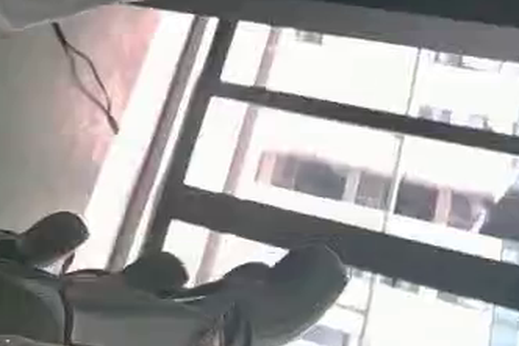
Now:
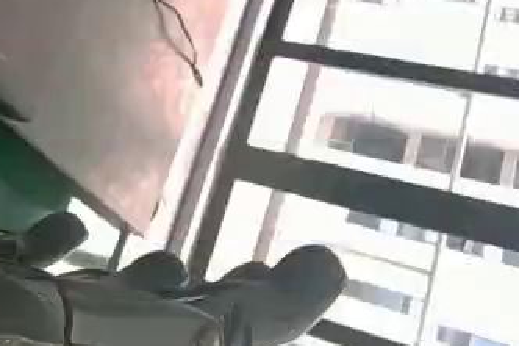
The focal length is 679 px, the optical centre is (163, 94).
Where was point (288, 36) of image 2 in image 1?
[226, 77]
